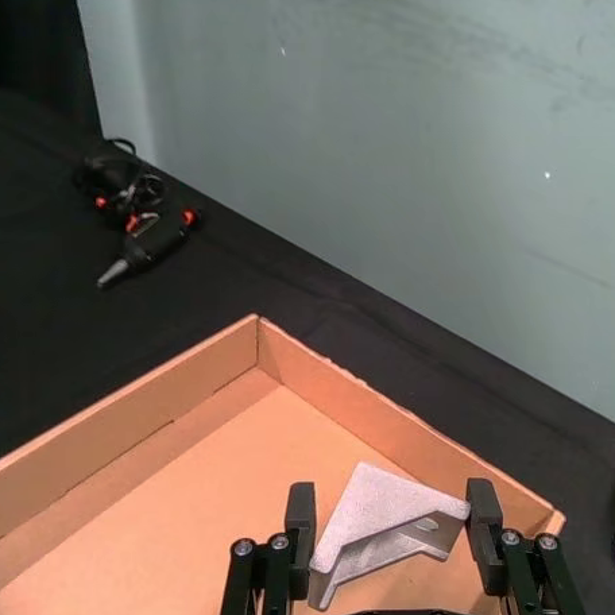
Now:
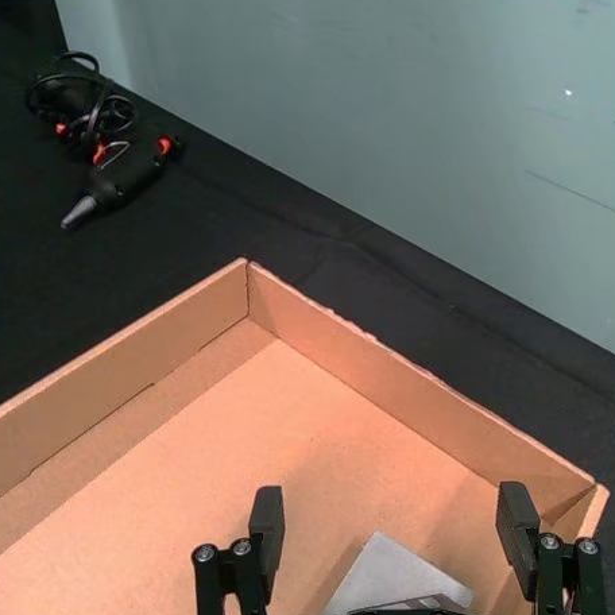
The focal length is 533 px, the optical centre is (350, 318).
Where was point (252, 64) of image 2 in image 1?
[266, 145]
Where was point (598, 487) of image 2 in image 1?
[555, 513]
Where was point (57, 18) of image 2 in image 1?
[94, 104]
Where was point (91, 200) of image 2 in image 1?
[124, 263]
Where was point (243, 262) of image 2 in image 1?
[254, 317]
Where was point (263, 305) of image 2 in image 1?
[270, 355]
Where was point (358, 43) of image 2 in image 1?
[361, 130]
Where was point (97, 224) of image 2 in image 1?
[127, 284]
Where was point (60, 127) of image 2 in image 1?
[100, 201]
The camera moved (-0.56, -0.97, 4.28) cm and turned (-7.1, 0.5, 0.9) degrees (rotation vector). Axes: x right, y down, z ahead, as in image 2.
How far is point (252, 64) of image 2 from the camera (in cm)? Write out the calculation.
Same point in image 1: (266, 145)
Lens distortion: small
Without the rotation = (266, 145) rotated by (7.1, -0.5, -0.9) degrees = (254, 70)
Shift in y = 70 − 64 = 6 px, too small to triangulate
Depth by eye ≈ 73.9 cm
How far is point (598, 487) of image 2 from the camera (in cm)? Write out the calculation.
Same point in image 1: (555, 513)
Lens distortion: small
Without the rotation = (555, 513) rotated by (7.1, -0.5, -0.9) degrees = (545, 437)
Shift in x = 545 − 598 = -53 px
Pixels from centre = 545 − 350 = 195 px
Depth = (focal length × move right − pixels from centre × move ahead) / shift = (533 × (-0.56) − 195 × 4.28) / (-53) = (-298.48 − 834.6) / (-53) = -1133.08 / (-53) = 21.4 cm
